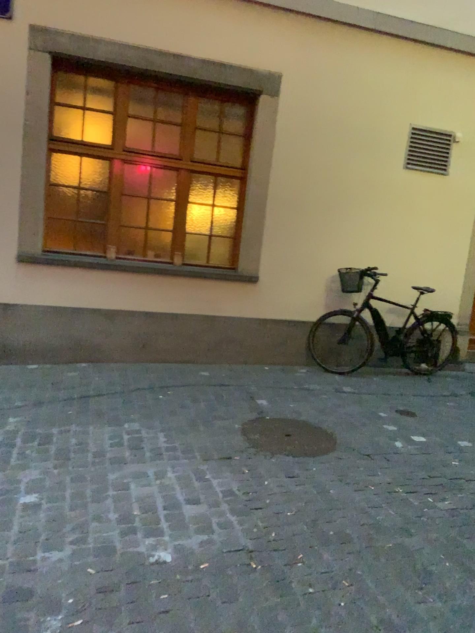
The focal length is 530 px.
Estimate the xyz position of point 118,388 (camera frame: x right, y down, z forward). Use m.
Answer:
(-1.03, 0.69, 4.60)

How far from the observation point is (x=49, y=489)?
2.83m

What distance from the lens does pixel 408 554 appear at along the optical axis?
7.98 feet

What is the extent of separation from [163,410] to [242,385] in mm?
1007

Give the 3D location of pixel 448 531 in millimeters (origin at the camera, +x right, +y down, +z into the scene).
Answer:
(1068, 1124, 2666)

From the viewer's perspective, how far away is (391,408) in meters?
4.75

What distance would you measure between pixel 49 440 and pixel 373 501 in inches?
81.9

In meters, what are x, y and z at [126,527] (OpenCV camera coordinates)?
(-0.53, 1.04, 2.52)

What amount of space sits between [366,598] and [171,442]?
1.80 m

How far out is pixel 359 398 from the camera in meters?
4.96

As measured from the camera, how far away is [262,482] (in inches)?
122

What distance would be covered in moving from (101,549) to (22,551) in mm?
332

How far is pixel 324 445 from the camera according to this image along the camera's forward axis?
376 centimetres

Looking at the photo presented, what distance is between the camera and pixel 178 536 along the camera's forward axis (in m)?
2.46

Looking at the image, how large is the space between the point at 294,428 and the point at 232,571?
1.91 metres

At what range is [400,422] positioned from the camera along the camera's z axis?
438 centimetres

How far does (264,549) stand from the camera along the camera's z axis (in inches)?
94.6
